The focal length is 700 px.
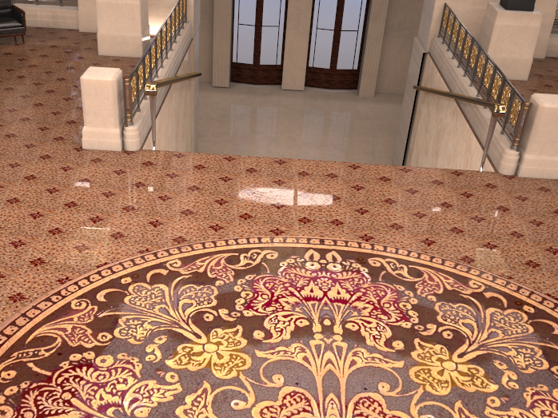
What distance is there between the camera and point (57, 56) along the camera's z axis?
11.1 meters

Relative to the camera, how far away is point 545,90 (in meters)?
11.0

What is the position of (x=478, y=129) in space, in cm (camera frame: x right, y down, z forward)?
(246, -96, 916)

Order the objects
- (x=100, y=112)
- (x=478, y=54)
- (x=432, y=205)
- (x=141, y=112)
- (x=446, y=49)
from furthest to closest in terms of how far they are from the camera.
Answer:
1. (x=446, y=49)
2. (x=478, y=54)
3. (x=141, y=112)
4. (x=100, y=112)
5. (x=432, y=205)

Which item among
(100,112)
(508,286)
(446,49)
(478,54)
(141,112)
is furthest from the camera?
(446,49)

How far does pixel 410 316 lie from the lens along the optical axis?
5.53 m

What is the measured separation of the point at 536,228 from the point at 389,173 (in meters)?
1.68

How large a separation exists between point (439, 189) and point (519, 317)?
2.30 m

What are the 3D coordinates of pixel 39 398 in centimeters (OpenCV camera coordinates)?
(-156, 122, 438)

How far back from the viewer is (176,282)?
5723mm

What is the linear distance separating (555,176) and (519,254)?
6.36 feet

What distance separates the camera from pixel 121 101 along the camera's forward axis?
8027 mm

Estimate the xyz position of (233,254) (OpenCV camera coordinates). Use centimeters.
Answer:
(-40, 40, 619)

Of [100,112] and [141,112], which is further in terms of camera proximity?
[141,112]

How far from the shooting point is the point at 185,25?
12.2 meters

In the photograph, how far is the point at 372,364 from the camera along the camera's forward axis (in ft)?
16.3

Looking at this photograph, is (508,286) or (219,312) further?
(508,286)

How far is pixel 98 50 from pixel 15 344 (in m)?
7.34

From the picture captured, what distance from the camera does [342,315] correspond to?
548cm

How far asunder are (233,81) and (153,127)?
12612mm

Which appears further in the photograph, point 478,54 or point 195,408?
point 478,54

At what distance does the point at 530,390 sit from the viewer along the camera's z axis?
191 inches

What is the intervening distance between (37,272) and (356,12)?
1534 centimetres
